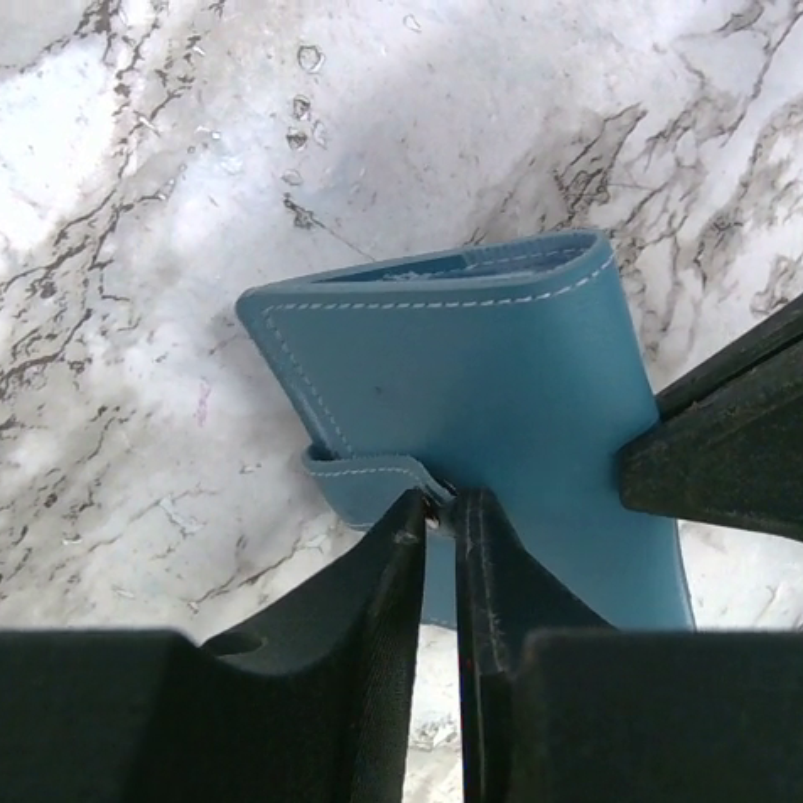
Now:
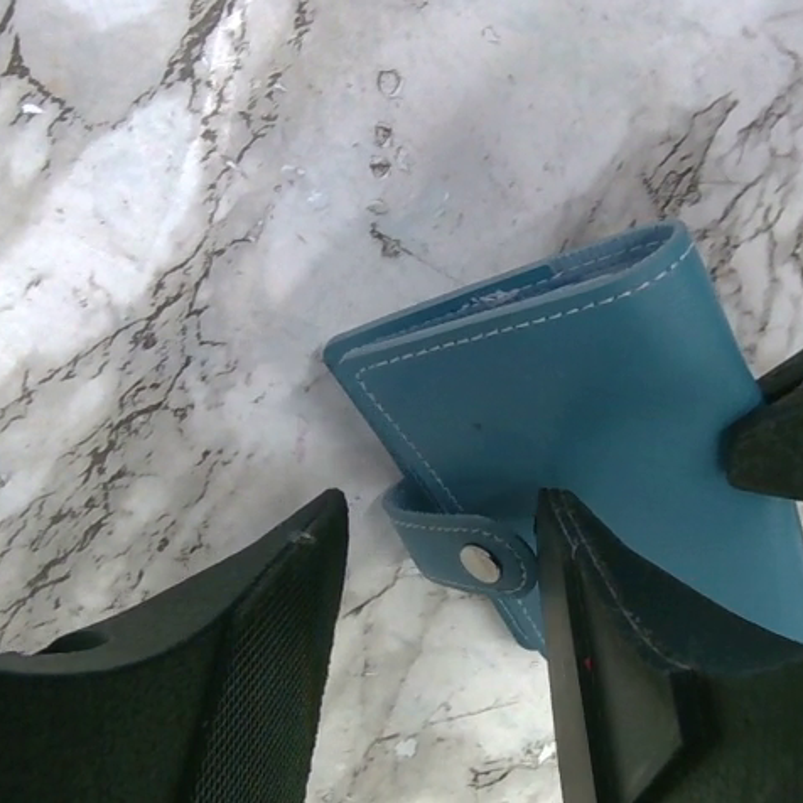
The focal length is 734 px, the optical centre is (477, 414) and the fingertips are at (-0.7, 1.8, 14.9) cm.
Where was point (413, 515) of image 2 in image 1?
[326, 464]
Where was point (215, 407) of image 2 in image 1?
[114, 363]
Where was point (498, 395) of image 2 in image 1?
[403, 357]
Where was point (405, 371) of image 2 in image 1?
[318, 328]
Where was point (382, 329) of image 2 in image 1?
[296, 287]
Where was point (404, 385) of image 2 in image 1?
[315, 340]
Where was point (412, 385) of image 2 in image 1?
[323, 342]
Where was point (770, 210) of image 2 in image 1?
[674, 216]
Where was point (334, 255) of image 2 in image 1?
[246, 221]
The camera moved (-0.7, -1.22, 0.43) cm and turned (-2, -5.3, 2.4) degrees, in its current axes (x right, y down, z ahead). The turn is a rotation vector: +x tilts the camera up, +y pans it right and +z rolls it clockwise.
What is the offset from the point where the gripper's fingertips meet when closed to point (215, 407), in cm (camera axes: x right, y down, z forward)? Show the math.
In image 1: (114, 363)
Lens distortion: small
Without the rotation = (114, 363) rotated by (2, 5.3, -2.4) degrees = (192, 353)
Parallax in y = 353 − 407 = -54 px
Pixels from centre = 353 − 414 = -61 px
Depth = (focal length × move down − pixels from centre × move ahead) ÷ parallax = (734 × (-1.22) − (-61) × 0.43) ÷ (-54) = (-895.48 − (-26.23)) ÷ (-54) = -869.25 ÷ (-54) = 16.1 cm
Right of the camera = (x − centre x) × depth ÷ focal length = (215 − 477) × 16.1 ÷ 734 = -5.7 cm
Down from the camera = (y − centre y) × depth ÷ focal length = (407 − 414) × 16.1 ÷ 734 = -0.2 cm
Offset = (right, down, depth) − fingertips = (-5.7, -0.2, 16.1) − (-0.7, 1.8, 14.9) = (-5.0, -2.0, 1.2) cm
Between the fingers? no
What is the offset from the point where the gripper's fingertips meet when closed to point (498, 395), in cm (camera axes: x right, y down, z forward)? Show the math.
In image 1: (403, 357)
Lens distortion: small
Without the rotation = (403, 357) rotated by (2, 5.3, -2.4) degrees = (468, 333)
Parallax in y = 333 − 395 = -62 px
Pixels from centre = 333 − 414 = -81 px
Depth = (focal length × move down − pixels from centre × move ahead) ÷ parallax = (734 × (-1.22) − (-81) × 0.43) ÷ (-62) = (-895.48 − (-34.83)) ÷ (-62) = -860.65 ÷ (-62) = 13.9 cm
Right of the camera = (x − centre x) × depth ÷ focal length = (498 − 477) × 13.9 ÷ 734 = 0.4 cm
Down from the camera = (y − centre y) × depth ÷ focal length = (395 − 414) × 13.9 ÷ 734 = -0.4 cm
Offset = (right, down, depth) − fingertips = (0.4, -0.4, 13.9) − (-0.7, 1.8, 14.9) = (1.1, -2.2, -1.0) cm
Between the fingers? no
